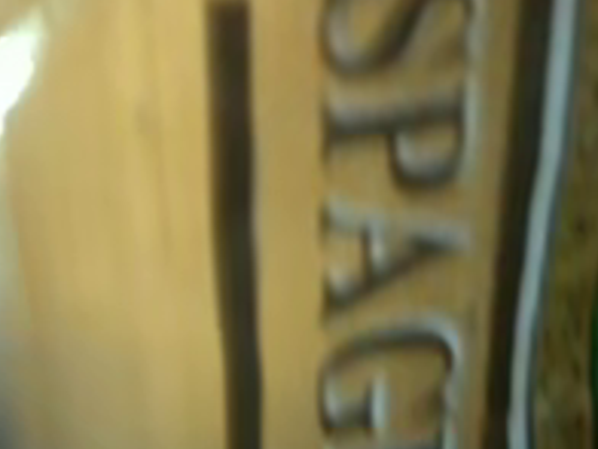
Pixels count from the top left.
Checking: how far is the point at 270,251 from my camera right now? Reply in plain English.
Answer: From the lens, the point at 270,251 is about 52 millimetres away.
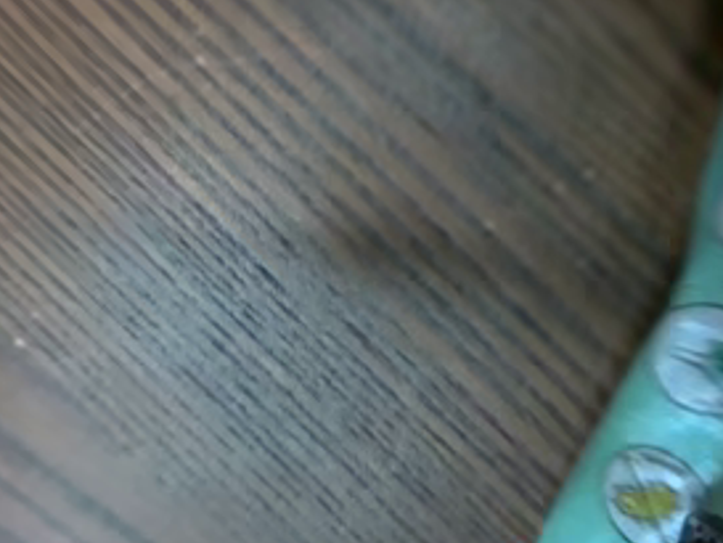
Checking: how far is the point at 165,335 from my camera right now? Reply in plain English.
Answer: From the lens, the point at 165,335 is about 142 millimetres away.
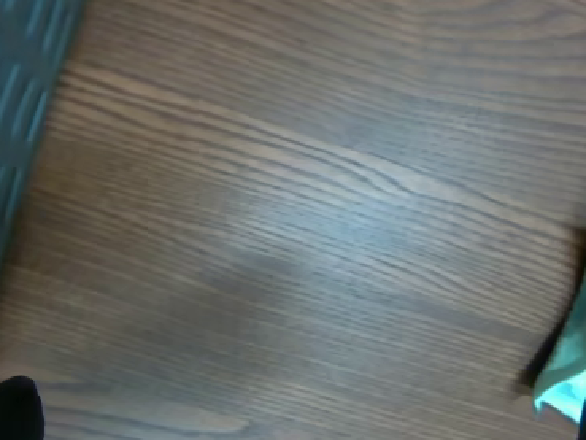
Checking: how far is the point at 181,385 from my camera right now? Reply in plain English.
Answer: From the lens, the point at 181,385 is about 283 millimetres away.
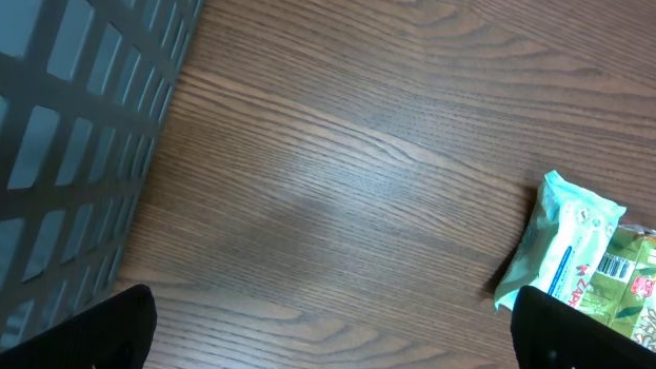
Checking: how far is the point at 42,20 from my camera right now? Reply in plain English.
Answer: From the lens, the point at 42,20 is about 94 millimetres away.
